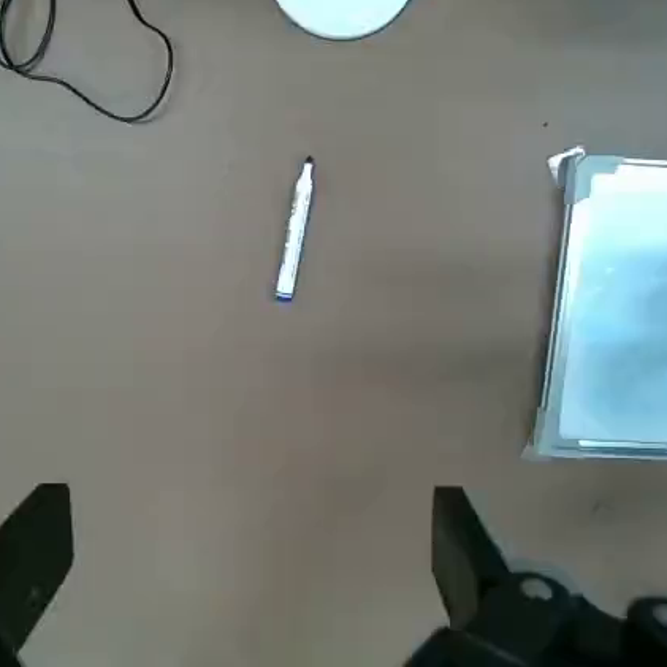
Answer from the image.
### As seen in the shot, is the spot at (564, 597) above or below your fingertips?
below

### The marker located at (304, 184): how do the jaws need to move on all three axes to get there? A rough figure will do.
right by 0.02 metres, up by 0.10 metres, forward by 0.43 metres

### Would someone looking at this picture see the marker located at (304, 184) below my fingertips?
no

